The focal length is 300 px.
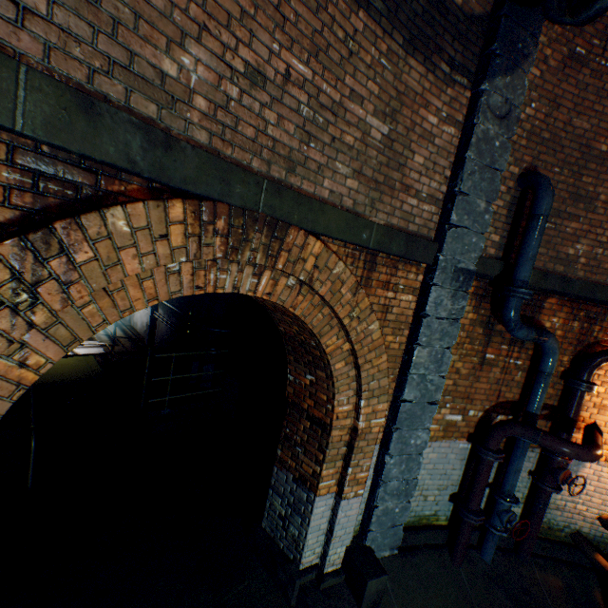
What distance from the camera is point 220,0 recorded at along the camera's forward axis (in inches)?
75.1

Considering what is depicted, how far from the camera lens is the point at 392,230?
3.38 m

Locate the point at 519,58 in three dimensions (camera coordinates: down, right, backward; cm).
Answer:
(-286, 251, -354)

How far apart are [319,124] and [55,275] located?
2306 millimetres

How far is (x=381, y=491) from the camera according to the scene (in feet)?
13.6

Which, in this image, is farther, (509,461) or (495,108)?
(509,461)

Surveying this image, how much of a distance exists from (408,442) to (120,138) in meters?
4.44

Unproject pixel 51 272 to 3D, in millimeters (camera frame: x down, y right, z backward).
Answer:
(-154, -1224, -1476)

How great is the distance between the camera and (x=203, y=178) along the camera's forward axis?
199 centimetres

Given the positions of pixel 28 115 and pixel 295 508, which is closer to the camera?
pixel 28 115

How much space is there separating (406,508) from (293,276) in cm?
388

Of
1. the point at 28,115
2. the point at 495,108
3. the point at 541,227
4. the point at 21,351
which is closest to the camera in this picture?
the point at 28,115

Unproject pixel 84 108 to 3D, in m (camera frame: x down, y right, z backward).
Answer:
(-0.93, -1.05, -1.45)

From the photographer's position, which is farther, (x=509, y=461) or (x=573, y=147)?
(x=509, y=461)

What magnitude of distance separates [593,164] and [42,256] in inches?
248

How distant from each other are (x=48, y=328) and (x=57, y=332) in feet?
0.17

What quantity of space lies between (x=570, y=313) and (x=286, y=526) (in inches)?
206

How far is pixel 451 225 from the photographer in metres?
3.72

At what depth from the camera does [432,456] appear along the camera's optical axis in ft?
15.2

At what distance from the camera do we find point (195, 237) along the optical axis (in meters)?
2.02

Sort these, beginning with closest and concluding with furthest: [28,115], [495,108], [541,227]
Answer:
[28,115] < [495,108] < [541,227]

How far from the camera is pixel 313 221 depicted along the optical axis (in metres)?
2.75

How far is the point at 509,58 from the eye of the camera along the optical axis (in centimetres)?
349
